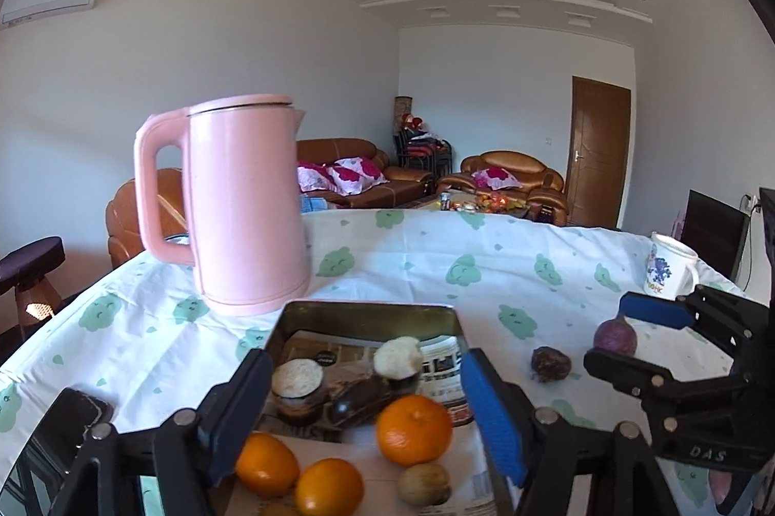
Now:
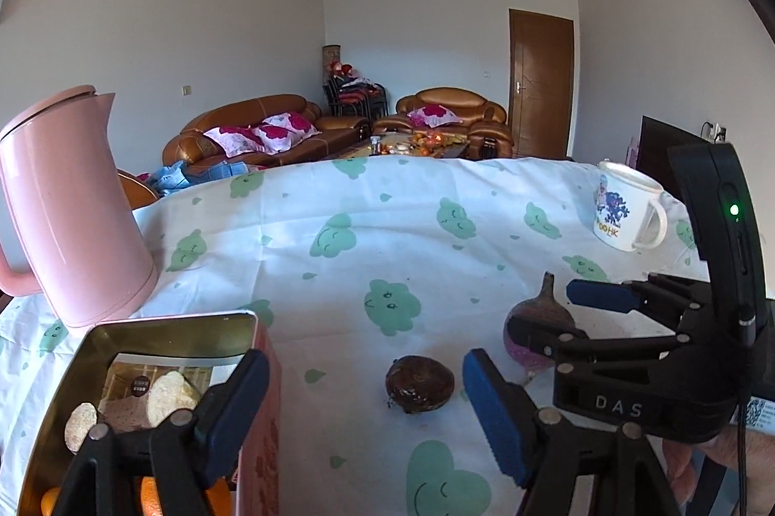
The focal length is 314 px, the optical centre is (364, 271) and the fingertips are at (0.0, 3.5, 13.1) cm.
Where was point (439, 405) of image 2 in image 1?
[564, 375]
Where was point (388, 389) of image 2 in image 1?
[534, 365]
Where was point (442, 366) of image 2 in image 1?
[563, 354]
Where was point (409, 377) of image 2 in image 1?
[548, 356]
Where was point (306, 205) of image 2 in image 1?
[441, 244]
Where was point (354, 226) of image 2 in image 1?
[478, 266]
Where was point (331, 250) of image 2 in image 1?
[463, 281]
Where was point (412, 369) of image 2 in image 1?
[549, 352]
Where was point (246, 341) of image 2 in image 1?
[431, 329]
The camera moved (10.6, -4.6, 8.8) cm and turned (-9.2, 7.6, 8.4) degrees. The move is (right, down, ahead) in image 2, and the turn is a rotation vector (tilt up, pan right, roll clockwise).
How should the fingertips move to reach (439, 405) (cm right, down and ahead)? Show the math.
In image 1: (564, 375)
Lens distortion: too large to triangulate
Depth by eye ≈ 15.6 cm
Right of the camera ≈ 4.0 cm
Down from the camera ≈ 7.3 cm
Offset = (right, down, depth) − fingertips = (4.0, 7.3, 15.6) − (0.0, 3.5, 13.1) = (4.0, 3.8, 2.5) cm
Between the fingers? no
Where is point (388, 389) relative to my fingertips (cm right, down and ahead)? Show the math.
In image 1: (534, 365)
Lens distortion: too large to triangulate
Depth by eye ≈ 16.6 cm
Right of the camera ≈ 1.3 cm
Down from the camera ≈ 6.5 cm
Offset = (right, down, depth) − fingertips = (1.3, 6.5, 16.6) − (0.0, 3.5, 13.1) = (1.3, 3.0, 3.5) cm
Between the fingers? no
